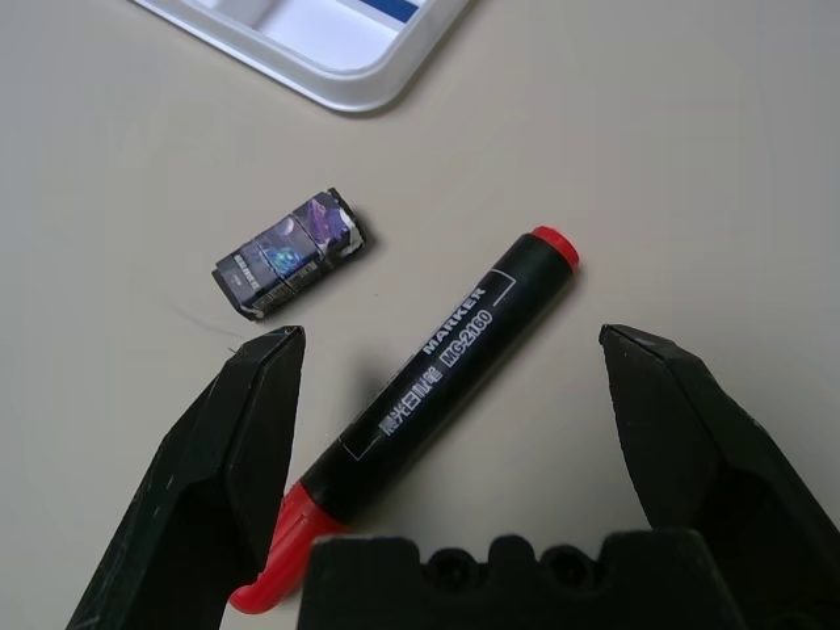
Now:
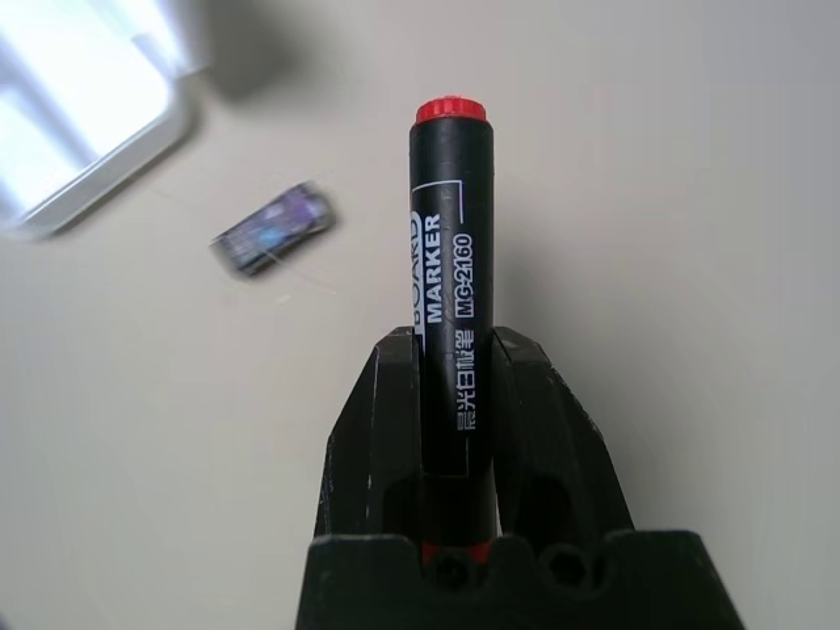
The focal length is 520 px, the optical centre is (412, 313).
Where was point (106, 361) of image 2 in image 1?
[73, 427]
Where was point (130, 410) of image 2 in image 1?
[92, 495]
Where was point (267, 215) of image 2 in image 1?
[286, 229]
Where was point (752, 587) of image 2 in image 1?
out of view
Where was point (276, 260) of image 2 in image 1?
[293, 295]
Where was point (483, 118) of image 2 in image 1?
moved
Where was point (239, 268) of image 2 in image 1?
[242, 302]
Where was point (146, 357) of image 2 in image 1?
[121, 423]
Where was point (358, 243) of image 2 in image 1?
[405, 267]
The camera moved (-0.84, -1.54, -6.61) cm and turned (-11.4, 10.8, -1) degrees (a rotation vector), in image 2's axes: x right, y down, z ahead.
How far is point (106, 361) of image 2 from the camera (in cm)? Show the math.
Match in image 1: (73, 427)
Lens distortion: small
With the camera's turn undone = (73, 427) rotated by (11.4, -10.8, 1) degrees = (-78, 323)
Parallax in x = -78 - 106 = -184 px
Pixels from centre = -78 - 412 = -490 px
Depth = (focal length × move right - pixels from centre × move ahead) / parallax = (520 × (-0.84) - (-490) × (-6.61)) / (-184) = (-436.8 - 3238.9) / (-184) = -3675.7 / (-184) = 20.0 cm
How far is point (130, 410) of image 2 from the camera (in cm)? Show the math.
Match in image 1: (92, 495)
Lens distortion: small
With the camera's turn undone = (92, 495) rotated by (11.4, -10.8, 1) degrees = (-43, 396)
Parallax in x = -43 - 130 = -173 px
Pixels from centre = -43 - 412 = -455 px
Depth = (focal length × move right - pixels from centre × move ahead) / parallax = (520 × (-0.84) - (-455) × (-6.61)) / (-173) = (-436.8 - 3007.55) / (-173) = -3444.35 / (-173) = 19.9 cm
